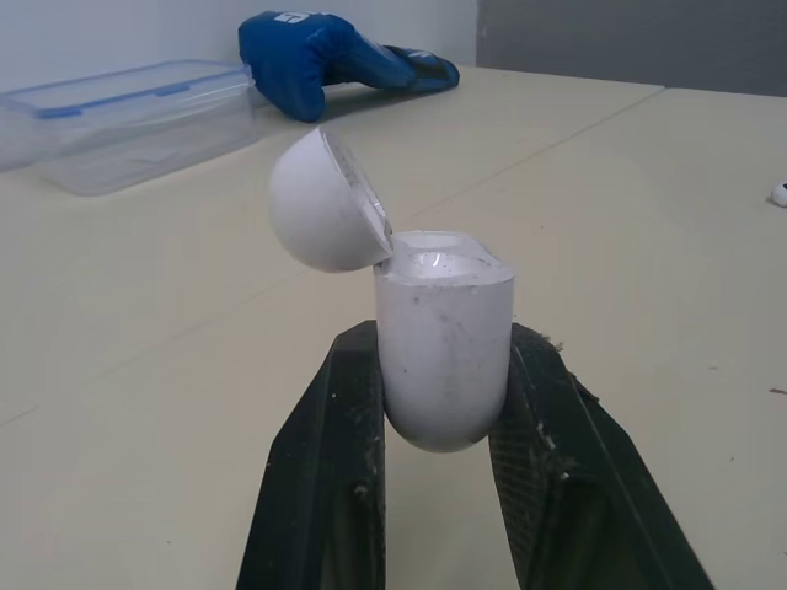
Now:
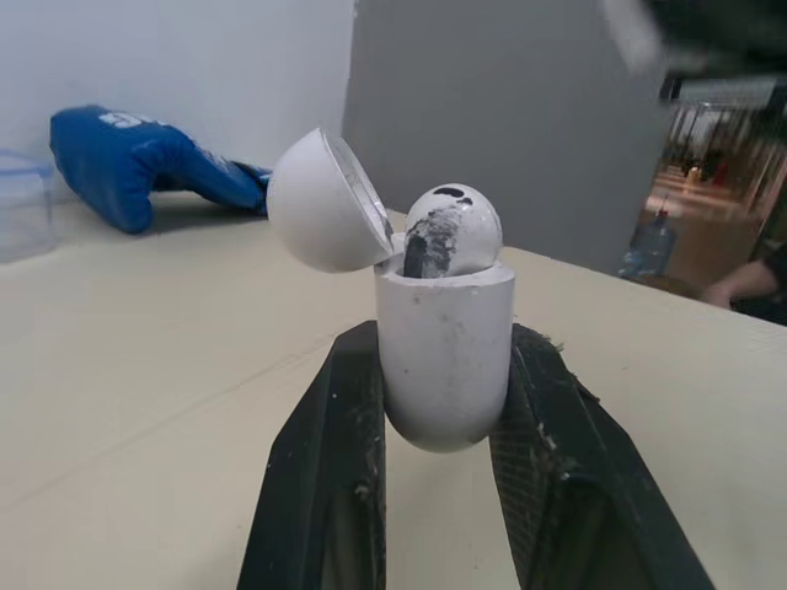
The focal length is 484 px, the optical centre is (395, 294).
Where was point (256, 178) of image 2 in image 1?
[407, 58]
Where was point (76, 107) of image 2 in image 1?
[256, 15]
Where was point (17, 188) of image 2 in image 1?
[230, 87]
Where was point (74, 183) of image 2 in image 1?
[262, 85]
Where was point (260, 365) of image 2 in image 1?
[439, 201]
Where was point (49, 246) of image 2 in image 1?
[257, 134]
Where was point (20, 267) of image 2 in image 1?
[241, 151]
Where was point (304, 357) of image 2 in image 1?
[476, 193]
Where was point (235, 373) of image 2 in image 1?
[420, 206]
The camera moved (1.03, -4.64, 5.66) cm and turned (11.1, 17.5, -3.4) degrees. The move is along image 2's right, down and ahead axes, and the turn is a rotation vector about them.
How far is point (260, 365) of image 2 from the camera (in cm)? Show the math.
Same point in image 1: (439, 201)
Lens distortion: small
Corrected for the turn = (439, 201) rotated by (-11.1, -17.5, 3.4) degrees = (292, 294)
Parallax in y = 294 - 365 = -71 px
Pixels from centre = 294 - 294 = 0 px
Depth = (focal length · move down - pixels from centre · move ahead) / parallax = (484 · (-4.64) - 0 · 5.66) / (-71) = (-2245.76 - 0) / (-71) = -2245.76 / (-71) = 31.6 cm
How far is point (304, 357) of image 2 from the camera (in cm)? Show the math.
Same point in image 1: (476, 193)
Lens distortion: small
Corrected for the turn = (476, 193) rotated by (-11.1, -17.5, 3.4) degrees = (329, 290)
Parallax in y = 290 - 357 = -67 px
Pixels from centre = 290 - 294 = -4 px
Depth = (focal length · move down - pixels from centre · move ahead) / parallax = (484 · (-4.64) - (-4) · 5.66) / (-67) = (-2245.76 - (-22.64)) / (-67) = -2223.12 / (-67) = 33.2 cm
